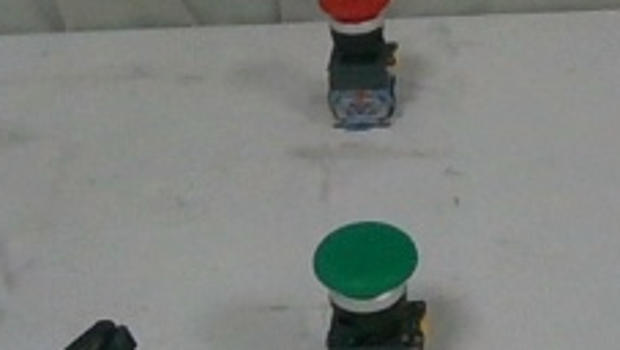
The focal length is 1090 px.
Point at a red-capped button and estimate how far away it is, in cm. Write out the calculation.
Position in the image: (350, 1)
Edge pixels: (320, 2), (389, 2)
Span in pixels = 389 - 320 = 69 px
Physical span ≈ 3.6 cm
Depth = focal length · physical span / span in pixels = 1090 · 3.6 / 69 = 56.9 cm
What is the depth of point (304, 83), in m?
0.646
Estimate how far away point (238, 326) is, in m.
0.473
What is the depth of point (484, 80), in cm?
64.4
